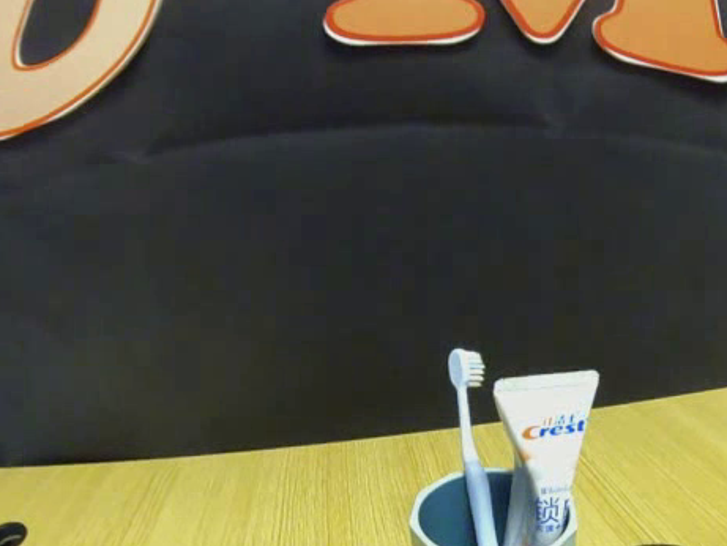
* **nearer item, the spot at (x=716, y=297) vs the spot at (x=559, y=512):** The spot at (x=559, y=512)
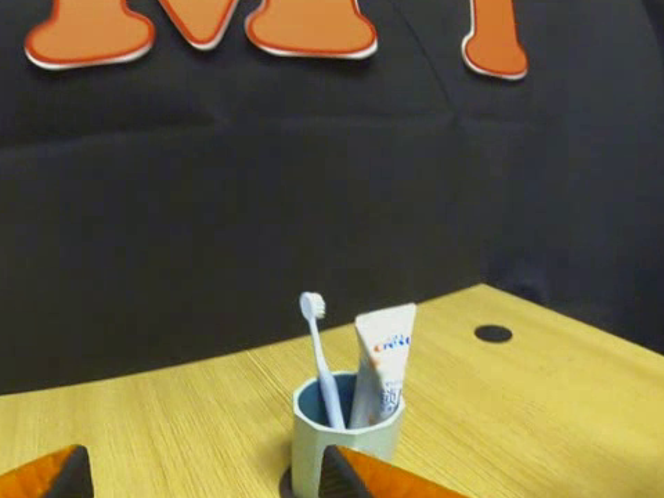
* **nearer item, the spot at (x=354, y=161) vs the spot at (x=390, y=302):** The spot at (x=354, y=161)
